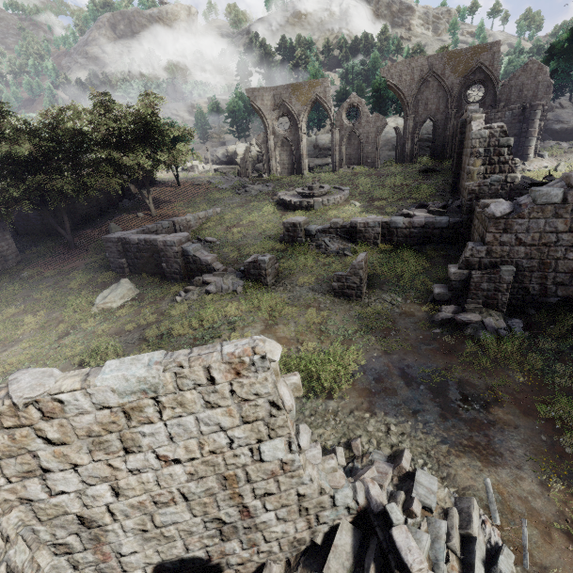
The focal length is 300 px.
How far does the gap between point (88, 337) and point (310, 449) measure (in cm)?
1270

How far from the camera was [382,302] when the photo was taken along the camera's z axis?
13.0 meters

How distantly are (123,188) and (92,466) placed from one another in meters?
36.7

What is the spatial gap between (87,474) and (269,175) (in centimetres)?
3798

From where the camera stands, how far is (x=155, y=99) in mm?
24354

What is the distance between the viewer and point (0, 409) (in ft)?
11.6

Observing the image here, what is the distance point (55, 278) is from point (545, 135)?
5299cm

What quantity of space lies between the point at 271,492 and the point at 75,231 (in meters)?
30.2

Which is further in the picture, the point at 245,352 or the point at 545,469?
the point at 545,469

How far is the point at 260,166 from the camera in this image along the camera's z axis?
51.2m

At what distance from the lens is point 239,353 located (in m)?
4.01

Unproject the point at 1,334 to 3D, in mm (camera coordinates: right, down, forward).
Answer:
(-13801, 2315, 14787)

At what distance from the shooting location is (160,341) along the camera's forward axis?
36.0 feet

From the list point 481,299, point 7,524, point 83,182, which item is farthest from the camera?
point 83,182

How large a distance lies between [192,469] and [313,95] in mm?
37705

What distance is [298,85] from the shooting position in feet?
110

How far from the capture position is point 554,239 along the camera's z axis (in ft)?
33.0

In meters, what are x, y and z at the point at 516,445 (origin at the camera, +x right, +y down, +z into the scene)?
(5.61, 3.88, 7.30)

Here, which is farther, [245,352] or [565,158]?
[565,158]

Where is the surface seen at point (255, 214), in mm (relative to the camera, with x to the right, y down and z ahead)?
(-2582, -5966, 25071)

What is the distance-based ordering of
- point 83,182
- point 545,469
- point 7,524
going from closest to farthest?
point 7,524 → point 545,469 → point 83,182

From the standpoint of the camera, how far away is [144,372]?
12.4 feet

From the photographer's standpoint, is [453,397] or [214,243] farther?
[214,243]
